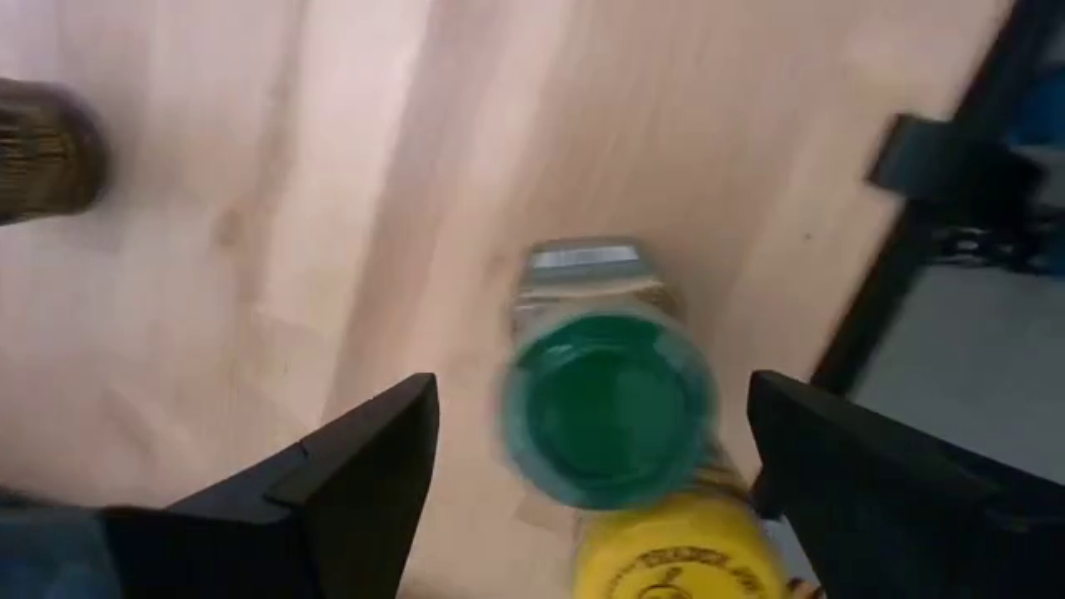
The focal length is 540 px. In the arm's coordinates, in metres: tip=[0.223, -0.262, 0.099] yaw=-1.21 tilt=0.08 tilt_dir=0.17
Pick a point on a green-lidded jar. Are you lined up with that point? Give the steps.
Green-lidded jar: pixel (611, 413)
Where the gripper would land: (586, 398)
Gap right in the picture ≈ 0.004 m
Gap up in the picture ≈ -0.003 m
Picture right, in the arm's axes = (cos(yaw), sin(yaw)) = (cos(-1.21), sin(-1.21)) = (0.353, -0.936)
Picture up, in the arm's axes = (-sin(yaw), cos(yaw)) = (0.936, 0.353)
Move = gap right × picture right + gap up × picture up = 0.004 × (0.353, -0.936) + (-0.003) × (0.936, 0.353) = (-0.001, -0.005) m
Goal = tip + move = (0.223, -0.262) + (-0.001, -0.005) = (0.222, -0.267) m
Length of the move = √((-0.001)² + (-0.005)²) = 0.005 m
Lined up (within 0.02 m)? 0.005 < 0.02, so yes
